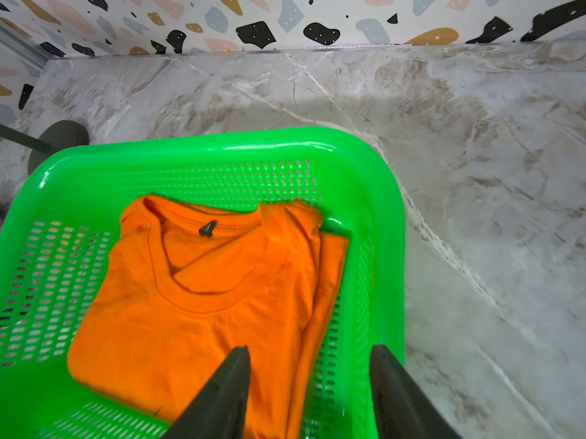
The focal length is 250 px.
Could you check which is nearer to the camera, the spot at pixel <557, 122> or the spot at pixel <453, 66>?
the spot at pixel <557, 122>
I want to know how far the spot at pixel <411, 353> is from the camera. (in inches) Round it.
8 inches
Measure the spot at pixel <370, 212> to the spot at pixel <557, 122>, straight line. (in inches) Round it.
8 inches
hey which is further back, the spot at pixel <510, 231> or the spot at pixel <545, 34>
the spot at pixel <545, 34>
